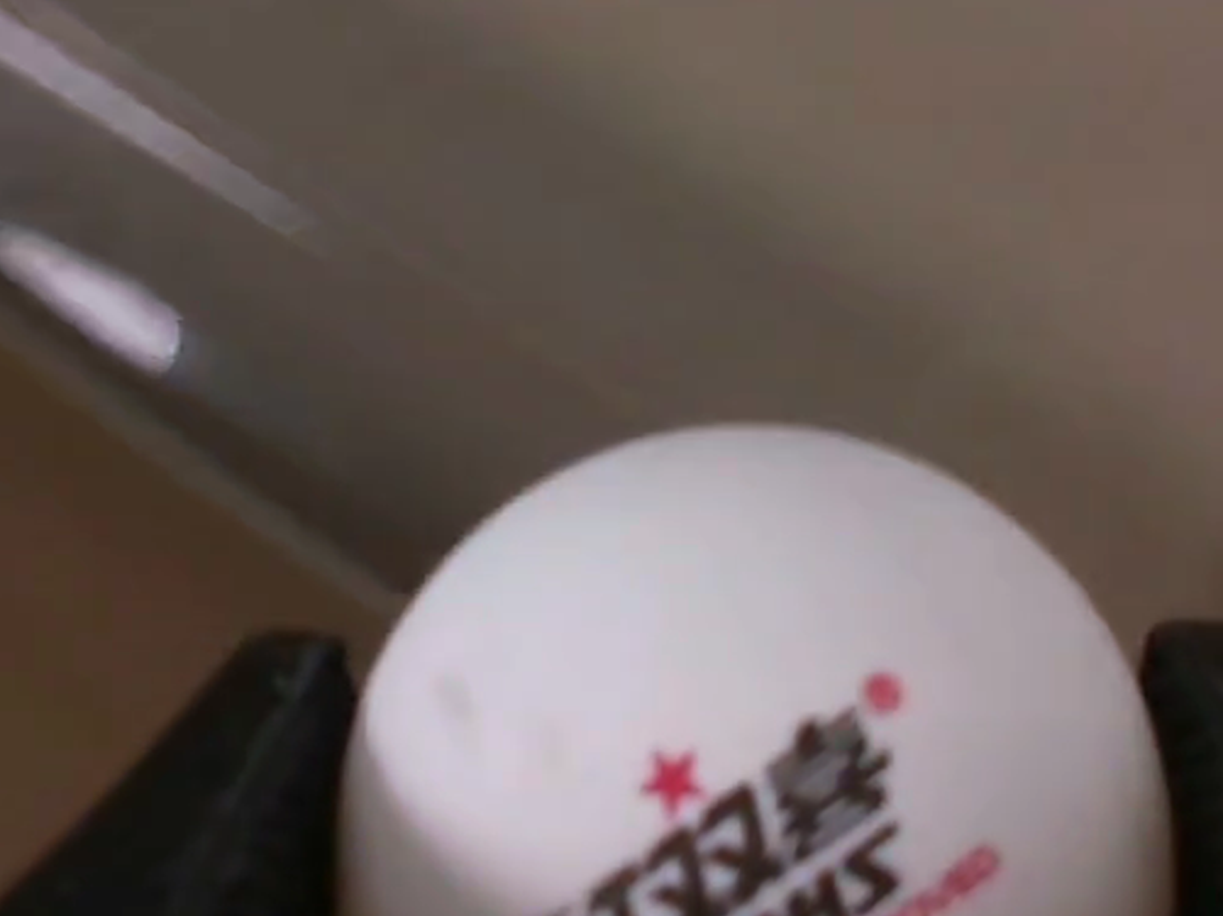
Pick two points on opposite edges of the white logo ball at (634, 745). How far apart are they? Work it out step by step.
Physical span ≈ 3.7 cm
Opposite edges: (350, 745), (1153, 745)
Span in pixels = 1153 - 350 = 803 px
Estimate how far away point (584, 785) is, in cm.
9.2
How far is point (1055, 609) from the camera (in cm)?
10.2
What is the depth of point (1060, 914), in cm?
9.3
